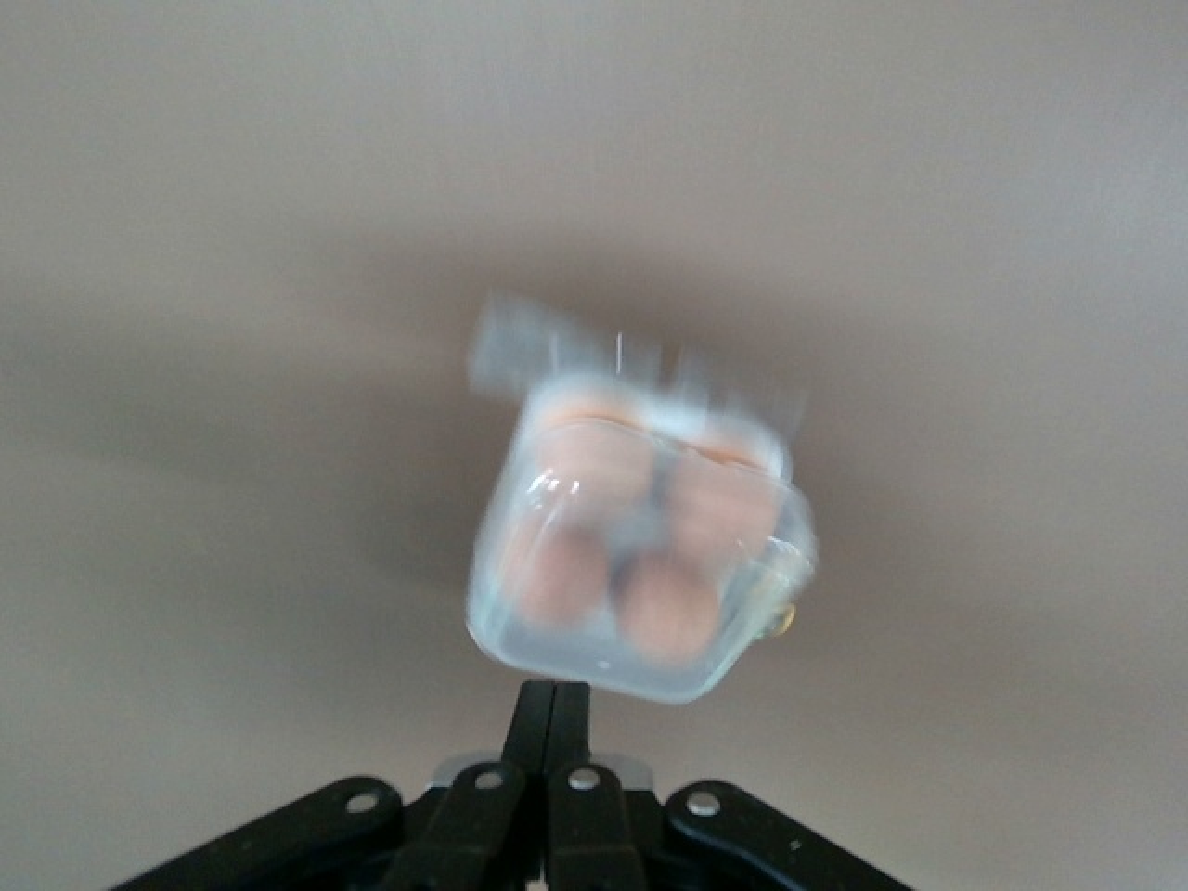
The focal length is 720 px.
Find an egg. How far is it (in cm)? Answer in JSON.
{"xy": [665, 607], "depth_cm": 26.0}
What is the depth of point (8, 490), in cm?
27.5
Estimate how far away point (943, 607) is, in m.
0.34
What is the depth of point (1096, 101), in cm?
24.6
